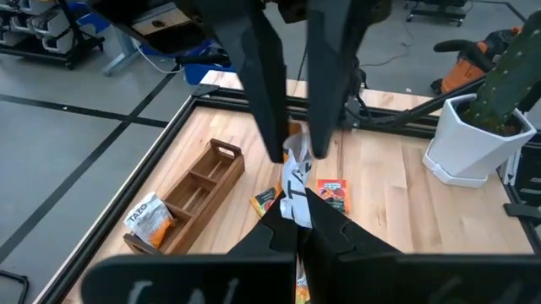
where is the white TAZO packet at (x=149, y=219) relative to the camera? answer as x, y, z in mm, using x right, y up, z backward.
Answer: (-194, -103, -427)
